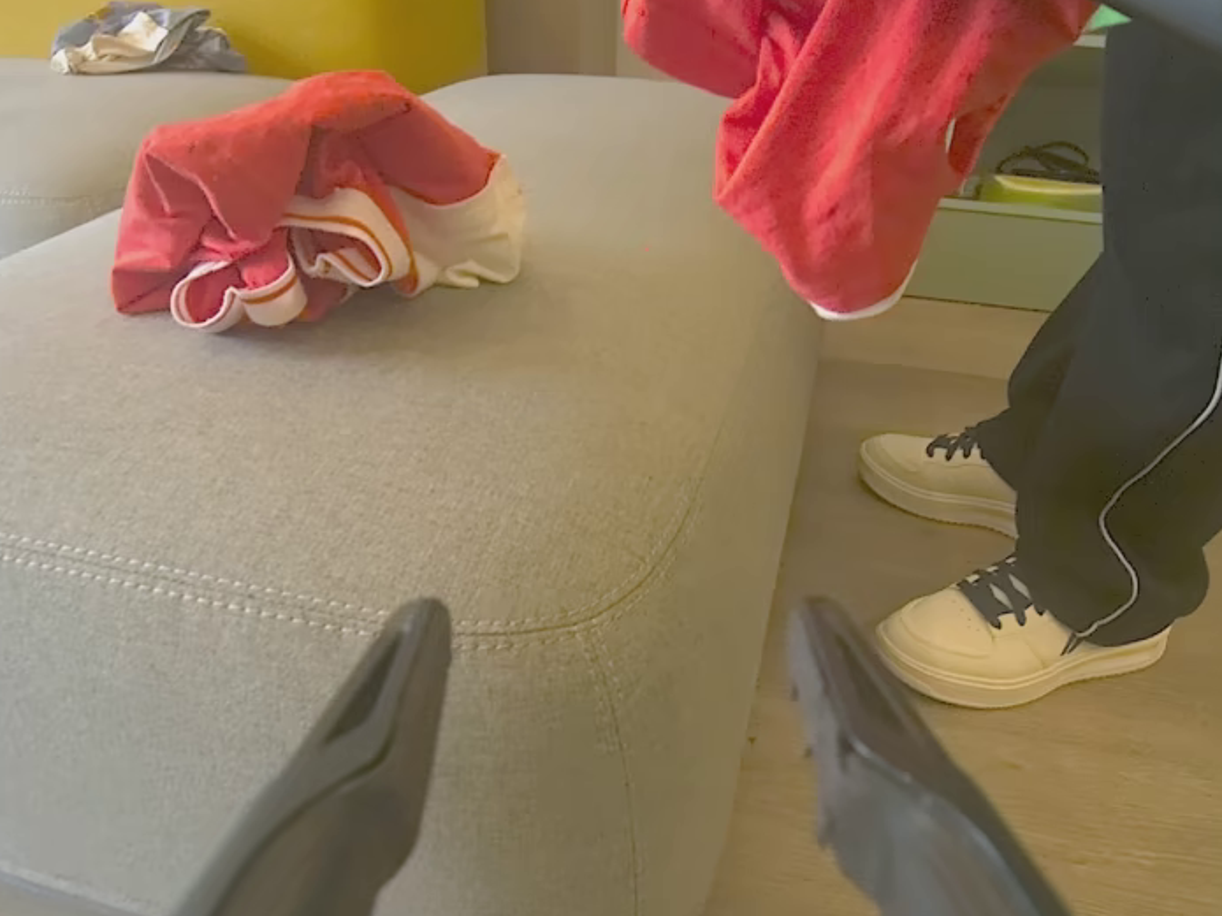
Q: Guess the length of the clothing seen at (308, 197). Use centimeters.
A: 19.5 centimeters
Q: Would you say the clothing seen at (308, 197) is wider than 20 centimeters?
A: Nope
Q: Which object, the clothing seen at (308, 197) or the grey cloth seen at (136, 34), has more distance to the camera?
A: The grey cloth
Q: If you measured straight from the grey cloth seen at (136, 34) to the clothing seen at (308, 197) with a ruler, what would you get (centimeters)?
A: 87.2 centimeters
